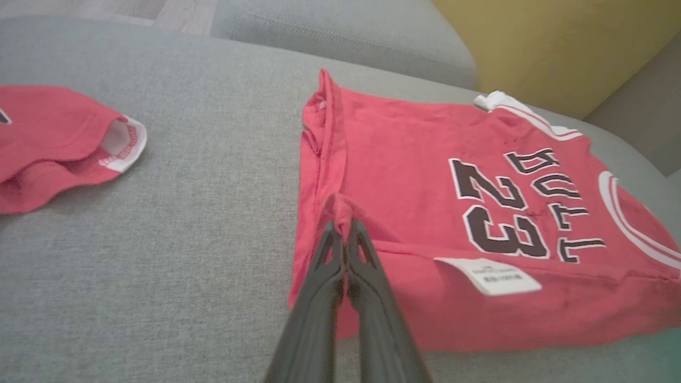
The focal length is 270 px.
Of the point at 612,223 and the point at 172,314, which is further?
the point at 612,223

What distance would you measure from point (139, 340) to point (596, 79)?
2.834ft

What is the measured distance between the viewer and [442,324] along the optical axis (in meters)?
0.129

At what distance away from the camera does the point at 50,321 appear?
115mm

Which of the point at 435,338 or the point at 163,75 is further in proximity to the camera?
the point at 163,75

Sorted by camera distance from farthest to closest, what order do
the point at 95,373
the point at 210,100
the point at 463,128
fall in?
the point at 463,128
the point at 210,100
the point at 95,373

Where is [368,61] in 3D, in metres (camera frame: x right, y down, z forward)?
(0.053, -0.245, 0.517)

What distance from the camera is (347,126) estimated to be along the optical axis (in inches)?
9.13

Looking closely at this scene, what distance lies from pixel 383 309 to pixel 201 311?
111 millimetres

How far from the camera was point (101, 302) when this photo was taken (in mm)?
125

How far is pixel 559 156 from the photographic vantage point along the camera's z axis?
311 mm

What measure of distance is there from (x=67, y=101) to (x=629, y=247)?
478 mm

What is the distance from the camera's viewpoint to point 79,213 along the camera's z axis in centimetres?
14.5

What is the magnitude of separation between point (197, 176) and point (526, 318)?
0.215 m

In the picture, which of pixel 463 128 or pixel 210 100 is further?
pixel 463 128

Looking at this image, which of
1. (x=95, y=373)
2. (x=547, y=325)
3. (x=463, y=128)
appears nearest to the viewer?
(x=95, y=373)

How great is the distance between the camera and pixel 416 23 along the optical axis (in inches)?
22.66

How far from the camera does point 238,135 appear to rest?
0.687ft

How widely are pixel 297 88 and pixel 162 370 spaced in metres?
0.245

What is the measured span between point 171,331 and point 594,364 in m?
0.281

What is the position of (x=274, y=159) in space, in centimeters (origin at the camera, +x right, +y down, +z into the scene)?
(-4.9, -2.4, 20.3)

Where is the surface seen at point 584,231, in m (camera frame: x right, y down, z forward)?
(0.226, 0.037, 0.238)

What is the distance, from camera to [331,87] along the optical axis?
0.792 feet
